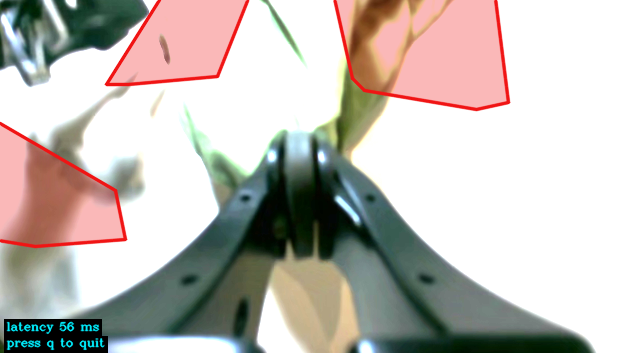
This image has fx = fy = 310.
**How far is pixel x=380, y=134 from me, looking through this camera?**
237 mm.

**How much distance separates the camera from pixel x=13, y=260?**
234 mm.

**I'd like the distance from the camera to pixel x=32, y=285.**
226 mm.

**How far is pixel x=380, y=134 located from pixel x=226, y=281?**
196 mm.

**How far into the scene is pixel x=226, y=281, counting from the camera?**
61 mm.

